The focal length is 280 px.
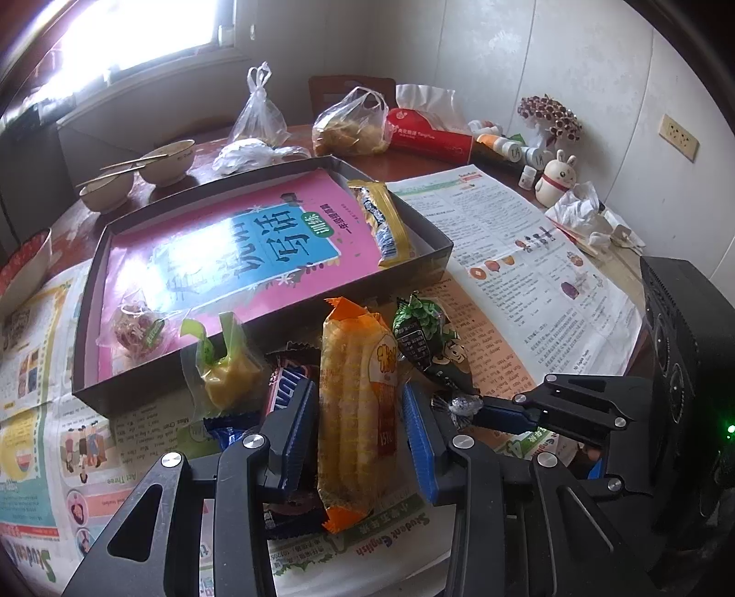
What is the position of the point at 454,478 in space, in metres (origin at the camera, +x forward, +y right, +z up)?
(0.068, 0.026, -0.047)

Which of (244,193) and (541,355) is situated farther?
(244,193)

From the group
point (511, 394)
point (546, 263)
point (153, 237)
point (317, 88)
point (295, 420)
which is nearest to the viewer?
point (295, 420)

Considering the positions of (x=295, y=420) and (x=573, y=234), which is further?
(x=573, y=234)

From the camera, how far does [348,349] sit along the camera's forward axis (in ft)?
0.38

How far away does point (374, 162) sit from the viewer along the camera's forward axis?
0.43 m

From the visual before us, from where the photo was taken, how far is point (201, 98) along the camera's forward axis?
2.629 ft

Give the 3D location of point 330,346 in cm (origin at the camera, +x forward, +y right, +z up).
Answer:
(11.8, -1.3, -1.3)

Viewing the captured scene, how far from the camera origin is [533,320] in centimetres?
22.6

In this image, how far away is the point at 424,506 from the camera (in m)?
0.13

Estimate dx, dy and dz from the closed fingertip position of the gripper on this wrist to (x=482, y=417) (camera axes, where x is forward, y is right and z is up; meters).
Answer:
(0.012, 0.068, -0.023)

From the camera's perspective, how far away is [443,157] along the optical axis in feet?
1.54

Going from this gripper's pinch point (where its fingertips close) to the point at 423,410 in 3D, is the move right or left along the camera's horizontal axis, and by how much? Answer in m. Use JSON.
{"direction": "right", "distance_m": 0.022}

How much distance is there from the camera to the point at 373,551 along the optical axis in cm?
10.9

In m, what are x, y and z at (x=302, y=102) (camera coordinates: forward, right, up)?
(1.055, -0.286, 1.012)

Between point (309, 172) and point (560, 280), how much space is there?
1.103ft

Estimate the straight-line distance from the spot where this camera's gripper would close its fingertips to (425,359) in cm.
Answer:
3.6

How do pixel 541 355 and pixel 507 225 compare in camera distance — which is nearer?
pixel 541 355

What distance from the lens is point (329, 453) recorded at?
10.4 centimetres

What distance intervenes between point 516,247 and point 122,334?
0.40 meters

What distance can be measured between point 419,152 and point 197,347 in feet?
1.71

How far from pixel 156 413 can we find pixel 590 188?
656mm

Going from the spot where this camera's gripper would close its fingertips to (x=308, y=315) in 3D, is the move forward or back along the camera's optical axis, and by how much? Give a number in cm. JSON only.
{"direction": "forward", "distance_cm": 4.4}

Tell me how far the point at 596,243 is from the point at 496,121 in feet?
2.18

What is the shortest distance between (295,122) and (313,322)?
4.437 ft

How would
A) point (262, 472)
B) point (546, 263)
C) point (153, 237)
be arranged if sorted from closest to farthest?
point (262, 472) < point (153, 237) < point (546, 263)

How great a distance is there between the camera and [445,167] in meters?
0.45
